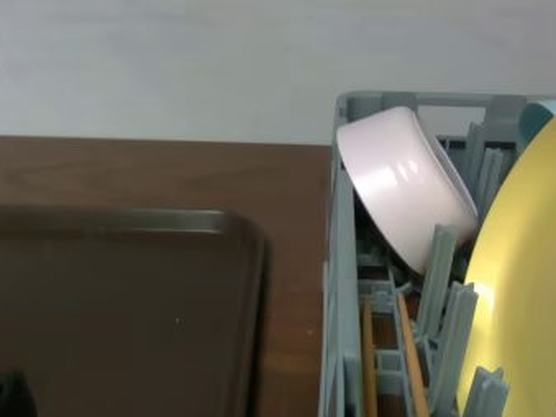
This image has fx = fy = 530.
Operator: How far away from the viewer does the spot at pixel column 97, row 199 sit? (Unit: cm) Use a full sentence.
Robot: Relative to the camera, the spot at pixel column 97, row 199 sits at a depth of 50.4 cm.
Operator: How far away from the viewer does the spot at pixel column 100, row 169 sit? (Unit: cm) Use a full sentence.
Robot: Relative to the camera, the spot at pixel column 100, row 169 sits at a depth of 56.1 cm.
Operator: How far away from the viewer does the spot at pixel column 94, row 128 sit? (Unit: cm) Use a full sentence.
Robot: Relative to the camera, the spot at pixel column 94, row 128 sits at a depth of 62.0 cm.
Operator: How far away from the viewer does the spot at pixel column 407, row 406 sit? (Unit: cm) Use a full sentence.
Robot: Relative to the camera, the spot at pixel column 407, row 406 sits at a depth of 27.8 cm.
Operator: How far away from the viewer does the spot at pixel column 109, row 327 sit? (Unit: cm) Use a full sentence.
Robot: Relative to the camera, the spot at pixel column 109, row 327 sits at a depth of 35.3 cm.
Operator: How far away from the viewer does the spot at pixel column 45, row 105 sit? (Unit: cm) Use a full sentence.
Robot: Relative to the camera, the spot at pixel column 45, row 105 sits at a depth of 61.2 cm.
